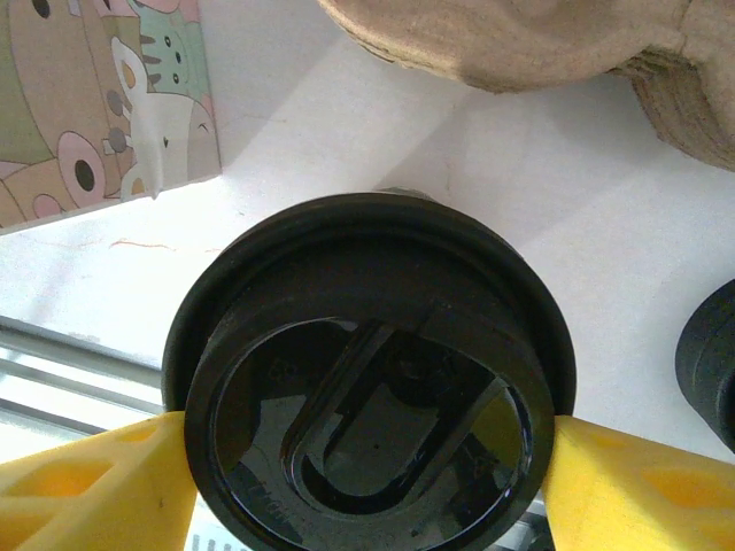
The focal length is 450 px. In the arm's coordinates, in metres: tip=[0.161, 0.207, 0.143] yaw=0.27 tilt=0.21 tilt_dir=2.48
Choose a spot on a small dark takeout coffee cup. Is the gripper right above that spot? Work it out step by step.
Small dark takeout coffee cup: pixel (369, 369)
Spot straight below the gripper: (371, 436)
Gap right in the image ≈ 0.000 m
Gap up in the image ≈ 0.020 m
Image right, in the arm's axes = (cos(yaw), sin(yaw)) = (cos(0.27), sin(0.27)) = (0.964, 0.267)
Image up, in the arm's axes = (-sin(yaw), cos(yaw)) = (-0.267, 0.964)
Move = gap right · image right + gap up · image up = 0.000 · (0.964, 0.267) + 0.020 · (-0.267, 0.964) = (-0.005, 0.019) m
New position = tip + move = (0.161, 0.207) + (-0.005, 0.019) = (0.156, 0.226) m
Distance to move = √((-0.005)² + 0.019²) = 0.01965 m
Lined up (within 0.02 m)? 0.01965 < 0.02, so yes
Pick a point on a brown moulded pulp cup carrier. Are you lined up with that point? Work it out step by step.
Brown moulded pulp cup carrier: pixel (516, 41)
Spot straight below the gripper: (371, 436)
Gap right in the image ≈ 0.029 m
Gap up in the image ≈ 0.083 m
Image right, in the arm's axes = (cos(yaw), sin(yaw)) = (cos(0.27), sin(0.27)) = (0.964, 0.267)
Image up, in the arm's axes = (-sin(yaw), cos(yaw)) = (-0.267, 0.964)
Move = gap right · image right + gap up · image up = 0.029 · (0.964, 0.267) + 0.083 · (-0.267, 0.964) = (0.006, 0.088) m
New position = tip + move = (0.161, 0.207) + (0.006, 0.088) = (0.167, 0.295) m
Distance to move = √(0.006² + 0.088²) = 0.088 m
Lined up (within 0.02 m)? 0.088 ≥ 0.02, so no
